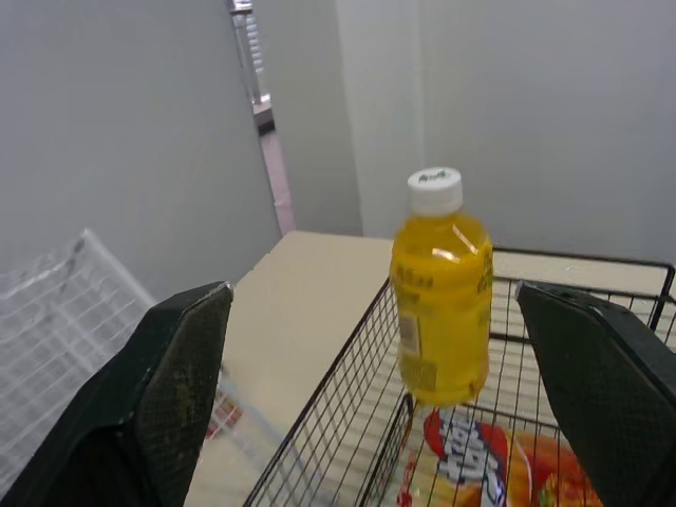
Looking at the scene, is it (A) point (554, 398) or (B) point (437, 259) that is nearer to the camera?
(A) point (554, 398)

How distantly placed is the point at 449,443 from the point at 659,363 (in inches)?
10.99

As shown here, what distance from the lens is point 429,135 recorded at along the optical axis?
1.059m

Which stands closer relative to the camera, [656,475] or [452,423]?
[656,475]

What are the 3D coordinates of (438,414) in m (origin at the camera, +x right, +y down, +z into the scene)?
(0.083, 0.134, 0.342)

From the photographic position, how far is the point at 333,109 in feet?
2.693

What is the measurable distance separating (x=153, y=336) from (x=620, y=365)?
0.077m

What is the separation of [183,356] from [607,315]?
0.075 m

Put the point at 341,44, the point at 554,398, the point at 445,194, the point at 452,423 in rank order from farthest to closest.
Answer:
the point at 341,44
the point at 452,423
the point at 445,194
the point at 554,398

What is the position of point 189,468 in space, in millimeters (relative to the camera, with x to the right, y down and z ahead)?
(-26, 37, 71)

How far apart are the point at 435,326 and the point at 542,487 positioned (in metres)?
0.156

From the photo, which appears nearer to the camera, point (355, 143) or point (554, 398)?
point (554, 398)

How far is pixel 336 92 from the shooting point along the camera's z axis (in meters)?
0.799

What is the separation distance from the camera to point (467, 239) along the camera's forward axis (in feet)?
0.737

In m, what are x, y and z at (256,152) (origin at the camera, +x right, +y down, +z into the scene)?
(-0.176, -0.214, 0.869)

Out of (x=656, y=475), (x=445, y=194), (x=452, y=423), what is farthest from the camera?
(x=452, y=423)

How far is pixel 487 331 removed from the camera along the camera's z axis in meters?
0.254

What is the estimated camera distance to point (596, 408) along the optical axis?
7.2 centimetres

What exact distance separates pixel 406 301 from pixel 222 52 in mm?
706

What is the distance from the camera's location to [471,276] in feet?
0.738

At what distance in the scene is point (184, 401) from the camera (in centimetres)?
7.0

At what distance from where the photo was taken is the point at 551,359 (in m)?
0.087

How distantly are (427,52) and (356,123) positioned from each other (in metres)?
0.292
